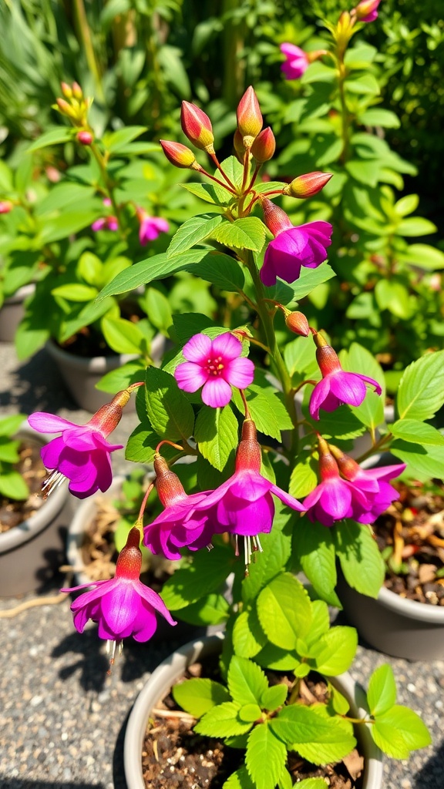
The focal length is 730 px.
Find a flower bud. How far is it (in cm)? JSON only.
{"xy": [249, 117], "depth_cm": 38.7}
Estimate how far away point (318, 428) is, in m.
0.49
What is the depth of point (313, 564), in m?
0.50
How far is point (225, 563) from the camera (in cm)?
53.1
